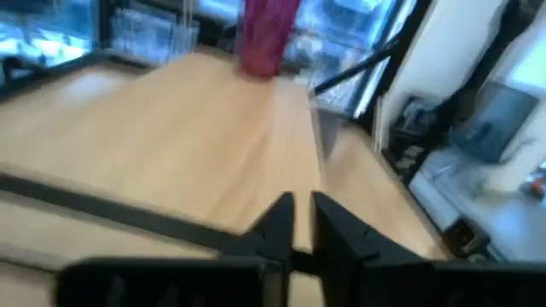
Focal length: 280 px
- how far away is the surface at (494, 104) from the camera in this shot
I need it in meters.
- 2.310 m, roughly.
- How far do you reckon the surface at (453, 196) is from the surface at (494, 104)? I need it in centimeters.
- The distance is about 89.3 cm.
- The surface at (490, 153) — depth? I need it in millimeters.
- 2296 mm, roughly.
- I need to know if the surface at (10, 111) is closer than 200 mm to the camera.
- no
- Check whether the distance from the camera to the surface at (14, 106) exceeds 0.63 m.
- no
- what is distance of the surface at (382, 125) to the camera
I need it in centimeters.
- Roughly 72.2 cm from the viewpoint.
